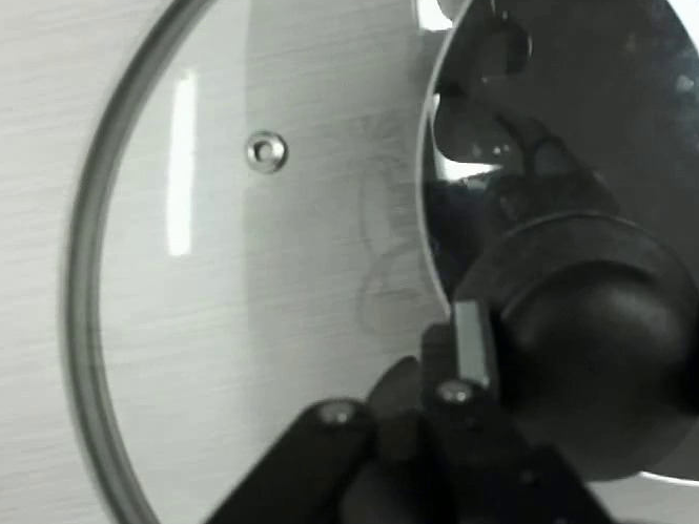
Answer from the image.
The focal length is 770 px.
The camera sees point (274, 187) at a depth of 418 mm.
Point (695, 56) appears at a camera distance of 201 mm.
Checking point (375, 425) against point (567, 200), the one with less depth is point (375, 425).
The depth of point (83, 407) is 218 mm.
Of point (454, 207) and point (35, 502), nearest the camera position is point (454, 207).
